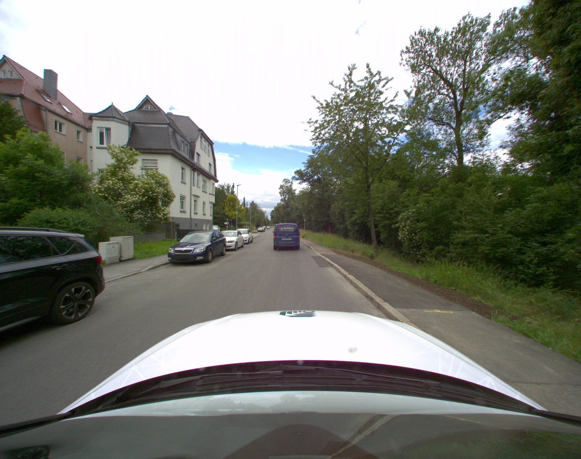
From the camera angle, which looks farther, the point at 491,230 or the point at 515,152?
the point at 491,230

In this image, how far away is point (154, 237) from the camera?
1929 centimetres

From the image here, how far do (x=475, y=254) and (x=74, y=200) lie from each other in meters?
22.0

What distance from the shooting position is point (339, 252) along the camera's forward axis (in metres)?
14.0

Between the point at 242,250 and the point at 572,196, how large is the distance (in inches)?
574

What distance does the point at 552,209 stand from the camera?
7.38m

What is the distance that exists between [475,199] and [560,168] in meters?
7.50

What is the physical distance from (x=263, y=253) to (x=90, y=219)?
850 cm

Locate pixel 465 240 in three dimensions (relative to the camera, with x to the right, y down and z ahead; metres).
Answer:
(9.37, 0.65, 11.89)

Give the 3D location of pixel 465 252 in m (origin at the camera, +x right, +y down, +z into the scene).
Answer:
(9.64, 1.33, 12.27)

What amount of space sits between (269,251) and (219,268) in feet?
19.2

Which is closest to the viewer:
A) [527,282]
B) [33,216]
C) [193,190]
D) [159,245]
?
[527,282]

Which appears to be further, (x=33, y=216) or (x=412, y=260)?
(x=412, y=260)

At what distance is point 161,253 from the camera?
11.8 meters

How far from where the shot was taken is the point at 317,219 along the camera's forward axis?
157 feet

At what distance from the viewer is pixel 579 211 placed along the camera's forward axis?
437cm

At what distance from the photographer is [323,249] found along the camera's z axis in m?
15.3

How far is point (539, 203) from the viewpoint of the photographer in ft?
23.3

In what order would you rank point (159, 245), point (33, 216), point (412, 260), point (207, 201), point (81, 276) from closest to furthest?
point (81, 276) < point (33, 216) < point (159, 245) < point (412, 260) < point (207, 201)

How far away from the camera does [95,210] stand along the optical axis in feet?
36.4

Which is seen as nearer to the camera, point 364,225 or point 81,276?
point 81,276

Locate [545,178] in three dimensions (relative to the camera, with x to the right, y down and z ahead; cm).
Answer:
(684, -135, 593)

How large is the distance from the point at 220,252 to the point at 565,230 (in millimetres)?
12398
